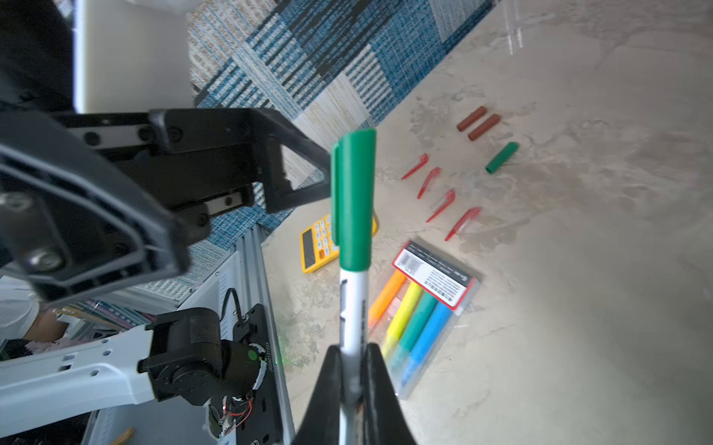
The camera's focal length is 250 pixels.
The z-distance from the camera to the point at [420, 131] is 43.3 centimeters.
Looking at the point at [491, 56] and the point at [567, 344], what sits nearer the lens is the point at [567, 344].
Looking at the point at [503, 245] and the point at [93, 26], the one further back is the point at [503, 245].
